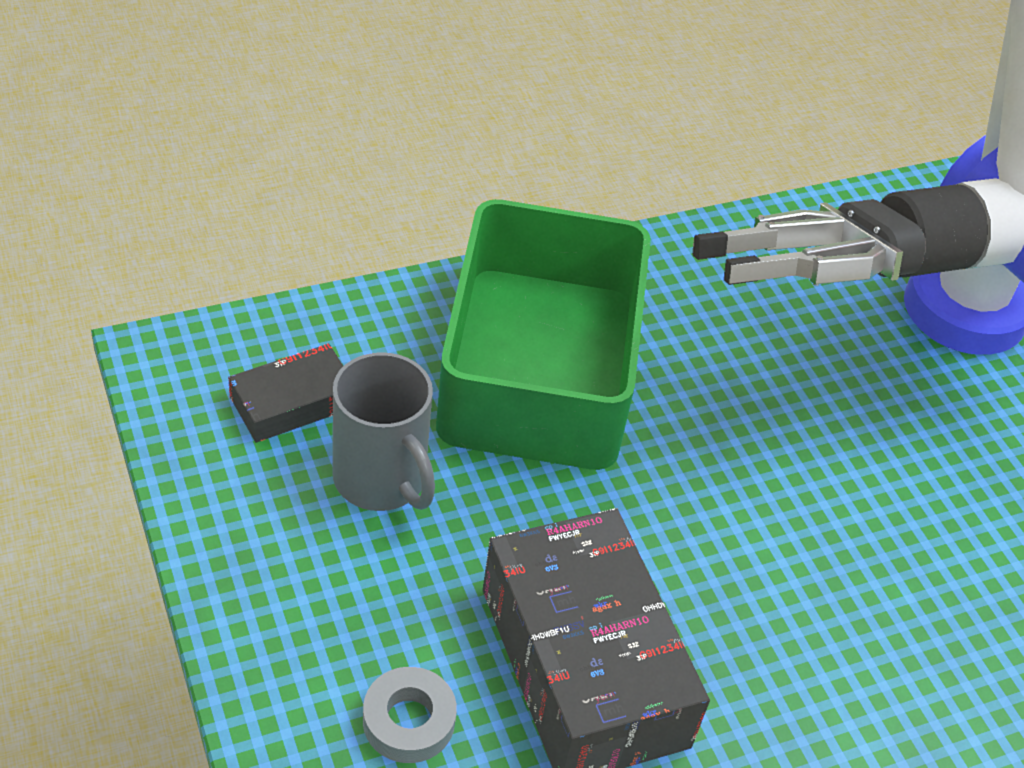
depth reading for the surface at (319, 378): 1.20 m
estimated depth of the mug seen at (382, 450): 1.10 m
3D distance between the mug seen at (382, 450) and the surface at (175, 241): 1.27 m
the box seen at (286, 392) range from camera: 1.19 m
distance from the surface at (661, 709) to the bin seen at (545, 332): 0.41 m
